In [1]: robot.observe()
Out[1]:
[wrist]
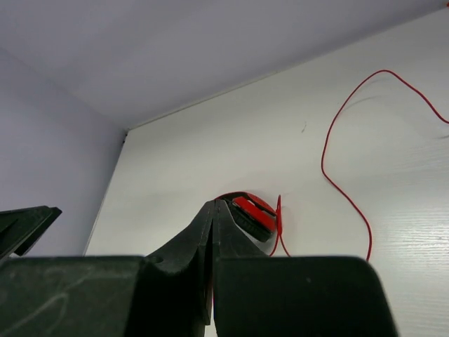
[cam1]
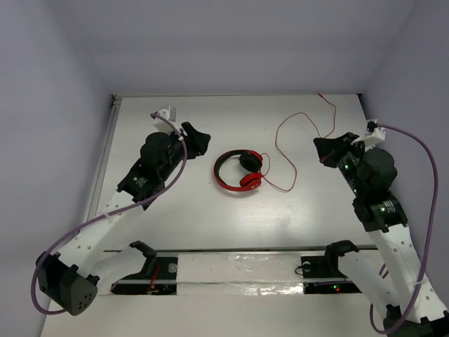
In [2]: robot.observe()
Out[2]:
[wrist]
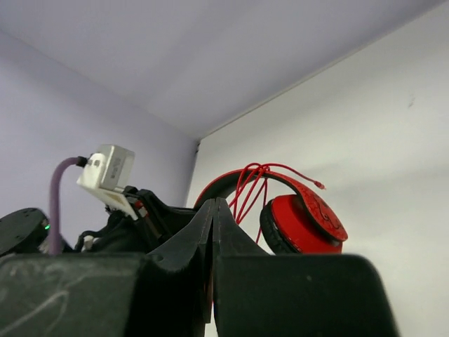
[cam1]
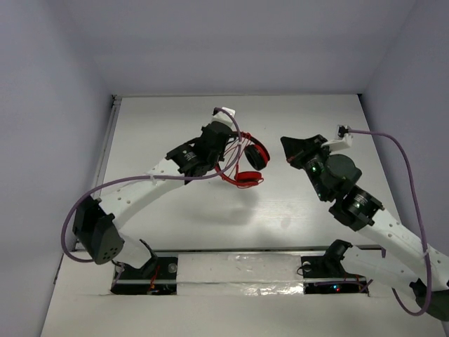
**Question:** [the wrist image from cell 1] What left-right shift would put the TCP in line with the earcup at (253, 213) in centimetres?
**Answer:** The lateral offset of the earcup at (253, 213) from the gripper fingertips is 4.8 cm right.

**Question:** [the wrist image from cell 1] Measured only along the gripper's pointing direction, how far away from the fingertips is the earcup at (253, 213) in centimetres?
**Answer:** Depth-wise, along the approach, the earcup at (253, 213) lies in front of the fingers by 14.3 cm.

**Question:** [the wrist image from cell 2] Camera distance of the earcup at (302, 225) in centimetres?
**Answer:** Seen from the camera, the earcup at (302, 225) lies at a depth of 25.1 cm.

